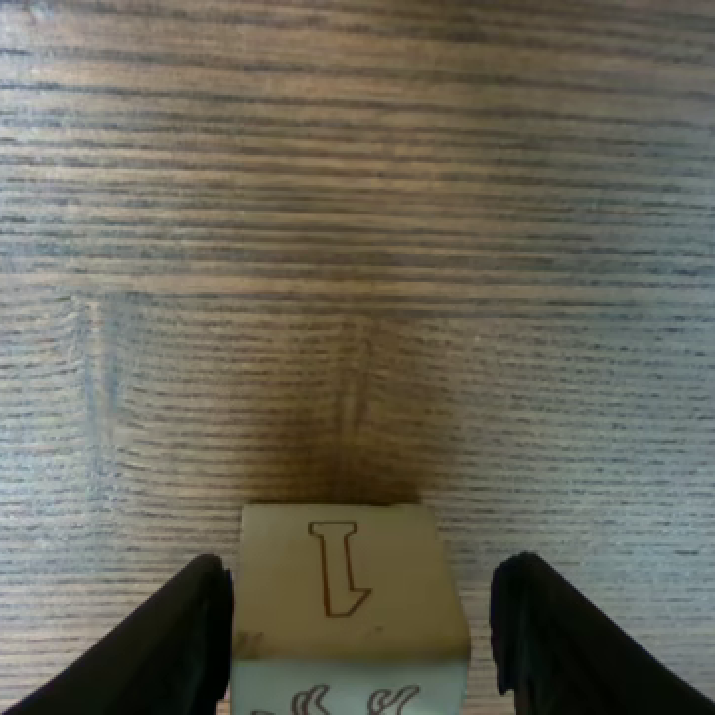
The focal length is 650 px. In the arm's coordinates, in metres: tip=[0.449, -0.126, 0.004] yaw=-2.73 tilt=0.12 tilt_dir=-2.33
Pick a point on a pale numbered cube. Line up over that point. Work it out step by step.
Pale numbered cube: pixel (352, 626)
Where the gripper would land: (368, 587)
Gap right in the picture ≈ -0.004 m
Gap up in the picture ≈ 0.004 m
Picture right, in the arm's axes = (cos(yaw), sin(yaw)) = (cos(-2.73), sin(-2.73)) = (-0.916, -0.400)
Picture up, in the arm's axes = (-sin(yaw), cos(yaw)) = (0.400, -0.916)
Move = gap right × picture right + gap up × picture up = -0.004 × (-0.916, -0.400) + 0.004 × (0.400, -0.916) = (0.005, -0.002) m
New position = tip + move = (0.449, -0.126) + (0.005, -0.002) = (0.454, -0.128) m
Length of the move = √(0.005² + (-0.002)²) = 0.005 m
Lined up before the move (within 0.02 m)? 0.005 < 0.02, so yes
